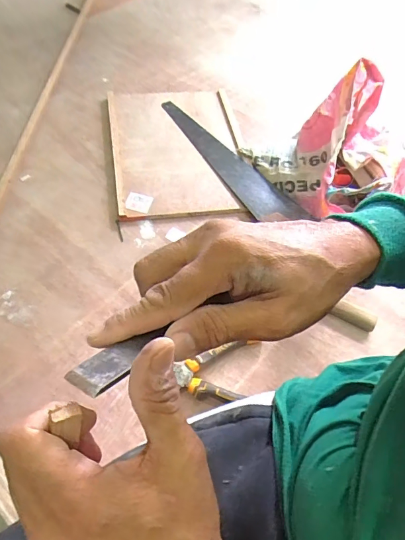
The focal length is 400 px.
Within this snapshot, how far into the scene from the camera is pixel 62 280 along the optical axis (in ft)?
2.20

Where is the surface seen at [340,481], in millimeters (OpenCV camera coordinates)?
(112, 171, 326)

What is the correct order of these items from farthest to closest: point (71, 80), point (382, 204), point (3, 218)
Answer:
point (71, 80) → point (3, 218) → point (382, 204)

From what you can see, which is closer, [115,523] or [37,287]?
[115,523]

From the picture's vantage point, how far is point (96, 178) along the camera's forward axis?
0.80 meters

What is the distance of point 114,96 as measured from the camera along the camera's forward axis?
0.93 m

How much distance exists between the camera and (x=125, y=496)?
0.644 ft

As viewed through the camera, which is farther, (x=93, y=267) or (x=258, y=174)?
(x=258, y=174)

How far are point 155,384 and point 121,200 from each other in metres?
0.60

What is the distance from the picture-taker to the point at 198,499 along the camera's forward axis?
0.704ft

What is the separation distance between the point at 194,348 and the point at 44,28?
1.16 meters

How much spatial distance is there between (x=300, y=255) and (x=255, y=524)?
0.922 ft

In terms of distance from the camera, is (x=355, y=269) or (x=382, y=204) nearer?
(x=355, y=269)

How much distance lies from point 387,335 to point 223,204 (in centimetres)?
37.4

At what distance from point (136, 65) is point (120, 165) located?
0.40 metres

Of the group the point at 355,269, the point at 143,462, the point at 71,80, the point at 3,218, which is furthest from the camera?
the point at 71,80

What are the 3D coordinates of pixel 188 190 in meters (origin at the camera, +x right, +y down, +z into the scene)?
(-0.028, -0.155, 0.792)

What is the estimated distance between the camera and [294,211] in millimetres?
772

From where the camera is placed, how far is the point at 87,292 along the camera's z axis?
659mm

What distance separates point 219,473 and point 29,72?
3.356 feet

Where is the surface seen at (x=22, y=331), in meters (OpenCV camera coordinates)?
(-0.274, 0.093, 0.613)

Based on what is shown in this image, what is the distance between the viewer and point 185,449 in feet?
0.69

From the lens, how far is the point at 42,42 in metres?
1.04
